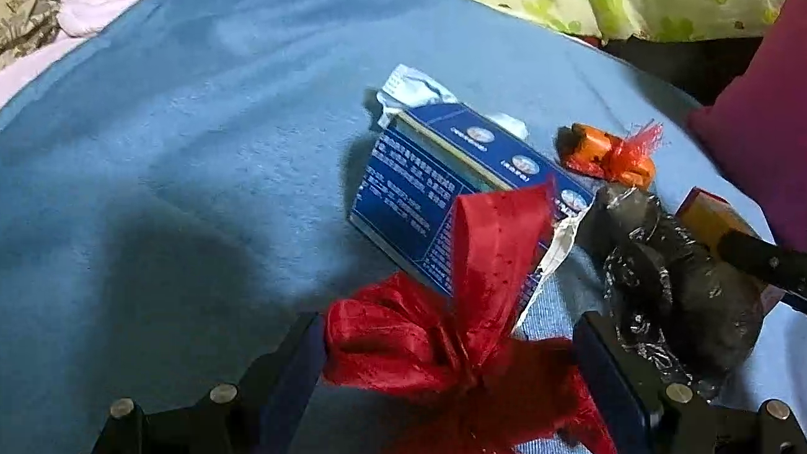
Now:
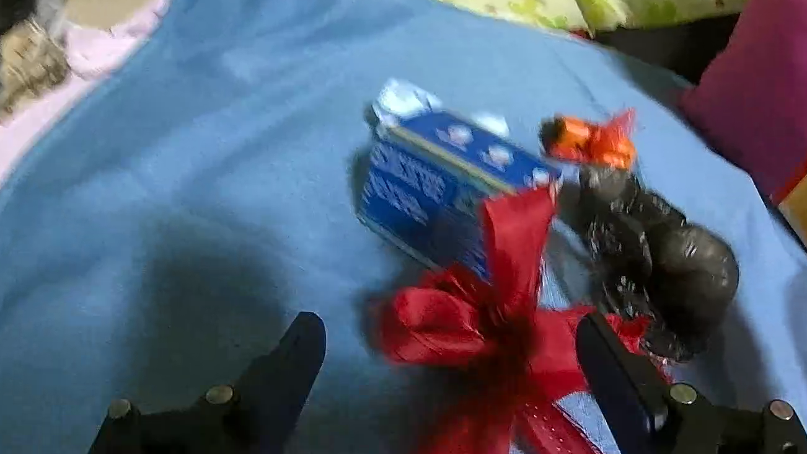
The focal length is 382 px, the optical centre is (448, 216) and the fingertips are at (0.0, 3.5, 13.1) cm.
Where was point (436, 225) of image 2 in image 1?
[436, 235]
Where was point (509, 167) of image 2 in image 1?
[533, 177]
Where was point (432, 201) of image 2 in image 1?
[436, 207]
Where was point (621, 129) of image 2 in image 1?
[644, 145]
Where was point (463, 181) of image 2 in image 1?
[475, 186]
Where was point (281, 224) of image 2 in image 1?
[256, 216]
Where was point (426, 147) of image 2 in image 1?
[440, 144]
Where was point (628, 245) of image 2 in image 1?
[646, 280]
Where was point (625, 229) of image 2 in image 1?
[644, 262]
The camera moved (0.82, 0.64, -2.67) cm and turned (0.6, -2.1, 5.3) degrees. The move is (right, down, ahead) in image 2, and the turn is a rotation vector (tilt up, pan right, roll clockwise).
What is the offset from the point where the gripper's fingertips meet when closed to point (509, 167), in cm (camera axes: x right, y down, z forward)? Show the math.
In image 1: (533, 177)
Lens distortion: small
With the camera's turn undone = (533, 177) rotated by (-0.6, 2.1, -5.3) degrees = (544, 172)
Shift in x = 544 - 509 = 35 px
Pixels from centre = 544 - 448 = 96 px
Depth = (focal length × move right - pixels from centre × move ahead) / shift = (382 × 0.82 - 96 × (-2.67)) / 35 = (313.24 - (-256.32)) / 35 = 569.56 / 35 = 16.3 cm
Right of the camera = (x - centre x) × depth / focal length = (509 - 448) × 16.3 / 382 = 2.6 cm
Down from the camera = (y - centre y) × depth / focal length = (167 - 216) × 16.3 / 382 = -2.1 cm
Offset = (right, down, depth) - fingertips = (2.6, -2.1, 16.3) - (0.0, 3.5, 13.1) = (2.6, -5.6, 3.2) cm
Between the fingers? no
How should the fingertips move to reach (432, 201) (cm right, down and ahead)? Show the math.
In image 1: (436, 207)
Lens distortion: small
With the camera's turn undone = (436, 207) rotated by (-0.6, 2.1, -5.3) degrees = (449, 211)
Shift in x = 449 - 432 = 17 px
Pixels from centre = 449 - 448 = 1 px
Depth = (focal length × move right - pixels from centre × move ahead) / shift = (382 × 0.82 - 1 × (-2.67)) / 17 = (313.24 - (-2.67)) / 17 = 315.91 / 17 = 18.6 cm
Right of the camera = (x - centre x) × depth / focal length = (432 - 448) × 18.6 / 382 = -0.8 cm
Down from the camera = (y - centre y) × depth / focal length = (201 - 216) × 18.6 / 382 = -0.7 cm
Offset = (right, down, depth) - fingertips = (-0.8, -0.7, 18.6) - (0.0, 3.5, 13.1) = (-0.8, -4.2, 5.5) cm
Between the fingers? no
